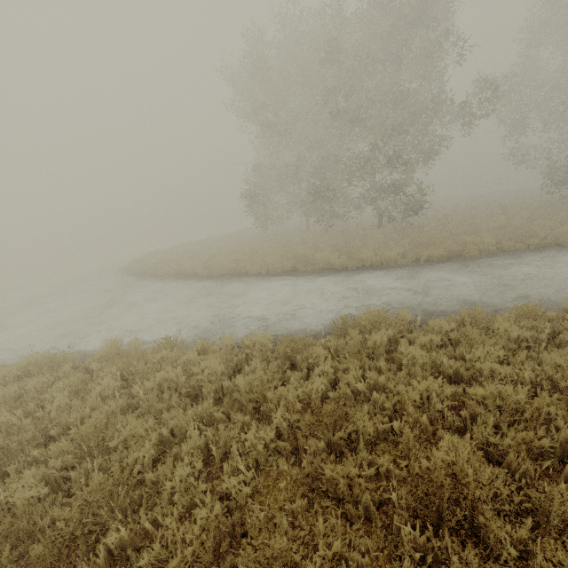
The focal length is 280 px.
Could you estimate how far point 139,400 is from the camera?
5379mm

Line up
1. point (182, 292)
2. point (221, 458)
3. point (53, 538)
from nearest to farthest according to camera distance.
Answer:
point (53, 538)
point (221, 458)
point (182, 292)

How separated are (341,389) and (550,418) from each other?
2.77 m

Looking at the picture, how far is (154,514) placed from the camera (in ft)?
10.1

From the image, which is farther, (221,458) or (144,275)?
(144,275)

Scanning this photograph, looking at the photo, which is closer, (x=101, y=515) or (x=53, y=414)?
(x=101, y=515)

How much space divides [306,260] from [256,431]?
10938 mm

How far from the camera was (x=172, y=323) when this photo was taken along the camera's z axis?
9.84 m

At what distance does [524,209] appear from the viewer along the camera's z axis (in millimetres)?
19750

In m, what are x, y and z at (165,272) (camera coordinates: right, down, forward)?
(-7.68, -0.72, 18.41)

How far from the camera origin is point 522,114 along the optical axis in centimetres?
2217

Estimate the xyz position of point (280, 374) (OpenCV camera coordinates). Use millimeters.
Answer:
(-71, 1627, 5078)

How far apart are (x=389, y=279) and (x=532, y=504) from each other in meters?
8.84

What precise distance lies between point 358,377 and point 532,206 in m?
25.1

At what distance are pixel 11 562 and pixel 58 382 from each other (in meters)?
3.62

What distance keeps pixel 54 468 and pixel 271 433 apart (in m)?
3.05

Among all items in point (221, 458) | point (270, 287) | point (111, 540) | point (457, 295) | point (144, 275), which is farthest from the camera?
point (144, 275)

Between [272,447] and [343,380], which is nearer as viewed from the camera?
[272,447]

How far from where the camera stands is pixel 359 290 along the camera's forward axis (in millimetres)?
10375

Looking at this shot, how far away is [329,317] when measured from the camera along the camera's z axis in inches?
331

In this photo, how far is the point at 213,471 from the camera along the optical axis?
3.82 m

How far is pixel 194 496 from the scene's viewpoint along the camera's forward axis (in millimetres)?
3406
